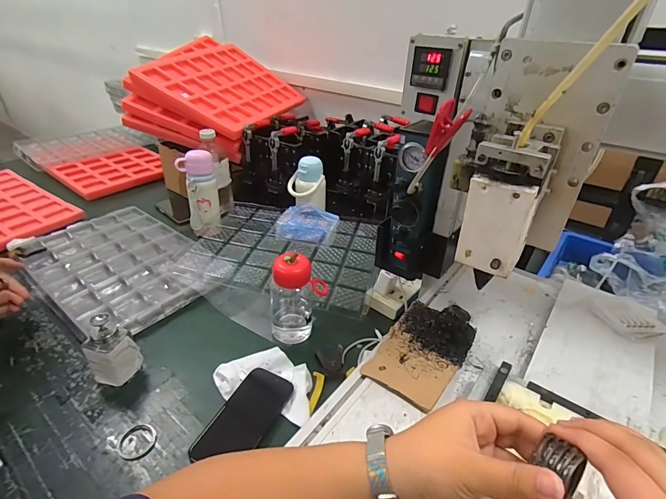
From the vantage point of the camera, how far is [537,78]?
35.1cm

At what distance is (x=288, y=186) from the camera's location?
992 mm

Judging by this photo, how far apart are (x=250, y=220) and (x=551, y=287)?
0.67 metres

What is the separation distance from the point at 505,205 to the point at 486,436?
192mm

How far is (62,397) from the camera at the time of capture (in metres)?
0.56

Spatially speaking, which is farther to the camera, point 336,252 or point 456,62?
point 336,252

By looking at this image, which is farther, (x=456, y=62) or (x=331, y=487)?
(x=456, y=62)

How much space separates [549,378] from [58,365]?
0.73m

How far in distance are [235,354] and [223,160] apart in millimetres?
573

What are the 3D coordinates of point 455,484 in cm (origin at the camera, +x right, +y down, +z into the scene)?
(7.9, 15.1, 23.7)

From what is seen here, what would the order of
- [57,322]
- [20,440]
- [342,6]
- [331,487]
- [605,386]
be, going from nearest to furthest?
[331,487] < [605,386] < [20,440] < [57,322] < [342,6]

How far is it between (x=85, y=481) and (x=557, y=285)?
0.73 m

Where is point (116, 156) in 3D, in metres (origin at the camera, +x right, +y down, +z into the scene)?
(-0.789, -0.340, 1.342)

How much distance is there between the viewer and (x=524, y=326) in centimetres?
53.5

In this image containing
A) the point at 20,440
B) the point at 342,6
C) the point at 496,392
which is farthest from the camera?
the point at 342,6

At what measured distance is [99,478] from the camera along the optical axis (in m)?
0.47

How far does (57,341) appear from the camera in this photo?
656mm

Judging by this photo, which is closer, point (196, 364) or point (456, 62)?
point (456, 62)

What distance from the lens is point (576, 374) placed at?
438 mm

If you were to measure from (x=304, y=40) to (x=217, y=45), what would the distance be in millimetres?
303

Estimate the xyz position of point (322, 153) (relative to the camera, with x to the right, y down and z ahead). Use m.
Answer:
(-0.032, -0.291, 1.127)

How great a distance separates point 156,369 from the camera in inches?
24.25

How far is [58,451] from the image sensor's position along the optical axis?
0.50 m
